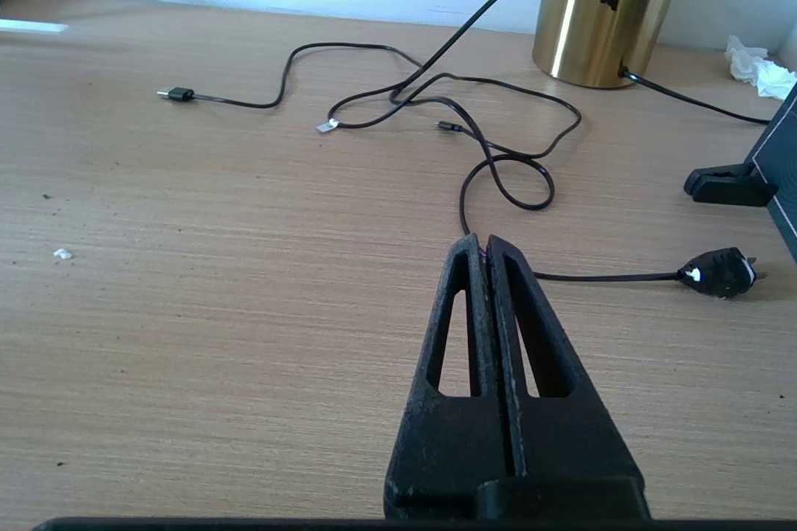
From where this photo was taken, how far away is the black plug at (718, 273), in centimetres? Answer in JSON.
Answer:
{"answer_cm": 32.3}
Would a 9.4 cm slot accommodate the black plug at (718, 273) widthwise? Answer in JSON.
Answer:
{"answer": true}
